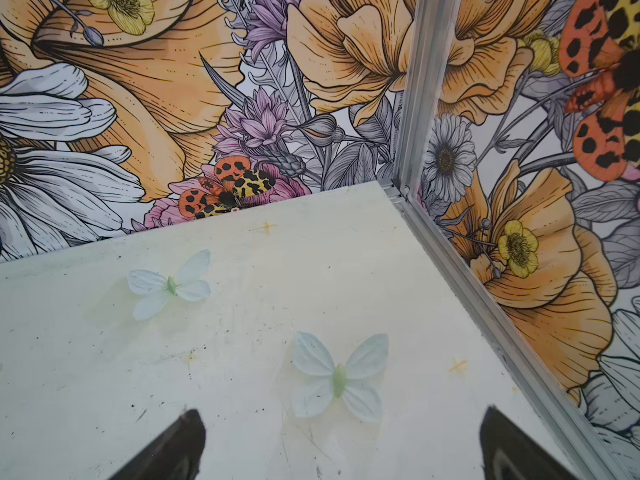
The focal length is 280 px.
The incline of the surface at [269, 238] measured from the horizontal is 0 deg.
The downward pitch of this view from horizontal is 45 deg.
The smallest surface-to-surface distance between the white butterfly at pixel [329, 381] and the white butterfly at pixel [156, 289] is 127 mm.
